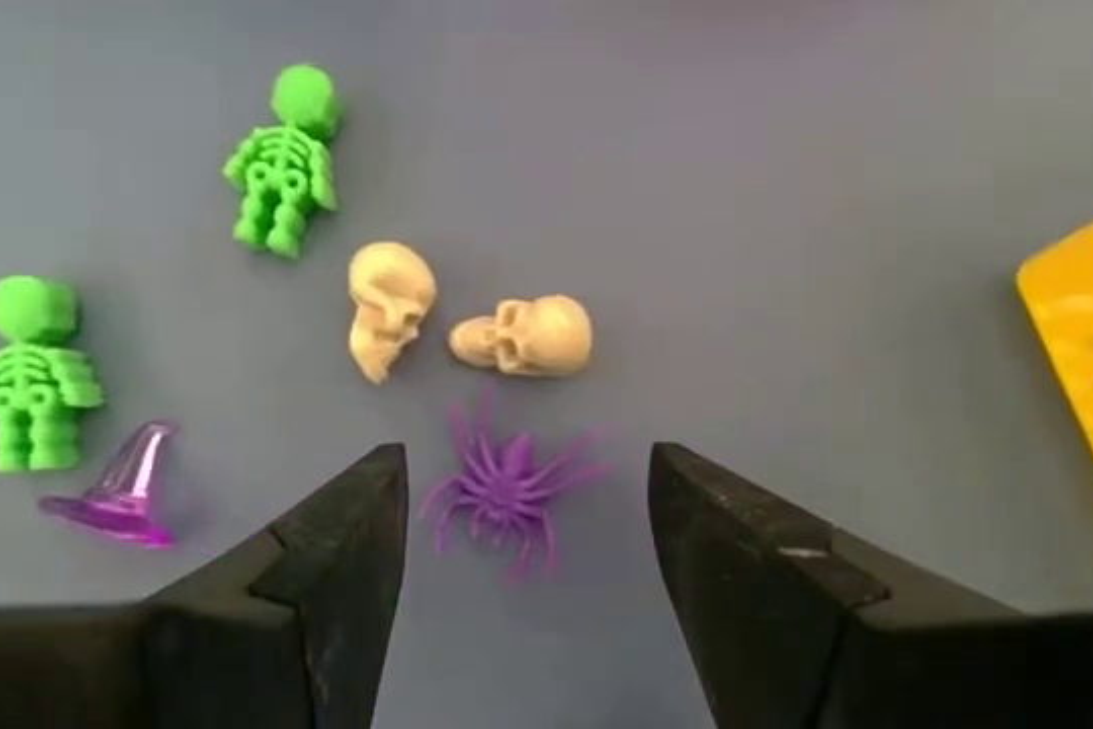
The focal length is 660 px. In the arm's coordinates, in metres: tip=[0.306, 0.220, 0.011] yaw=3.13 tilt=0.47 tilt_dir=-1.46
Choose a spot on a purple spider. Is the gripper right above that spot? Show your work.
Purple spider: at (507, 487)
Going straight down, the gripper lands at: (532, 470)
Offset right in the image ≈ -0.005 m
Offset up in the image ≈ -0.003 m
Image right, in the arm's axes = (cos(yaw), sin(yaw)) = (cos(3.13), sin(3.13)) = (-1.000, 0.012)
Image up, in the arm's axes = (-sin(yaw), cos(yaw)) = (-0.012, -1.000)
Move = offset right × image right + offset up × image up = -0.005 × (-1.000, 0.012) + (-0.003) × (-0.012, -1.000) = (0.005, 0.003) m
Target = tip + move = (0.306, 0.220) + (0.005, 0.003) = (0.311, 0.223) m
Length of the move = √(0.005² + 0.003²) = 0.006 m
Lined up (within 0.02 m)? 0.006 < 0.02, so yes
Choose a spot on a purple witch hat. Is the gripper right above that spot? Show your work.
Purple witch hat: at (116, 497)
Going straight down, the gripper lands at: (532, 470)
Offset right in the image ≈ -0.076 m
Offset up in the image ≈ -0.006 m
Image right, in the arm's axes = (cos(yaw), sin(yaw)) = (cos(3.13), sin(3.13)) = (-1.000, 0.012)
Image up, in the arm's axes = (-sin(yaw), cos(yaw)) = (-0.012, -1.000)
Move = offset right × image right + offset up × image up = -0.076 × (-1.000, 0.012) + (-0.006) × (-0.012, -1.000) = (0.076, 0.005) m
Target = tip + move = (0.306, 0.220) + (0.076, 0.005) = (0.382, 0.225) m
Length of the move = √(0.076² + 0.005²) = 0.076 m
Lined up (within 0.02 m)? 0.076 ≥ 0.02, so no
